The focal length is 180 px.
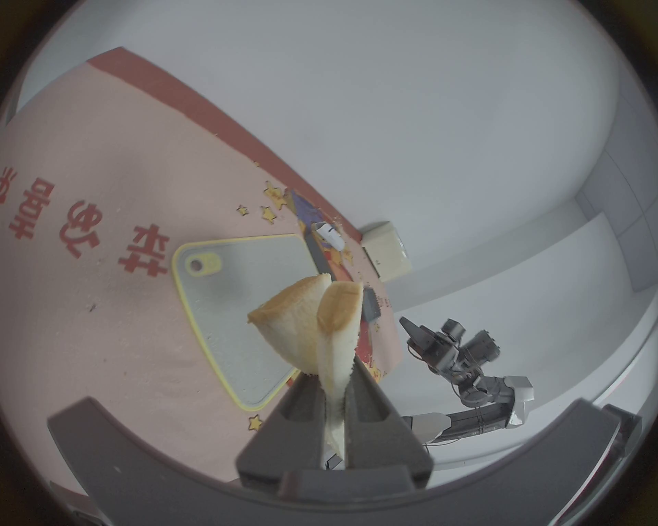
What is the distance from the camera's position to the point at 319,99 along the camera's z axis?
338 millimetres
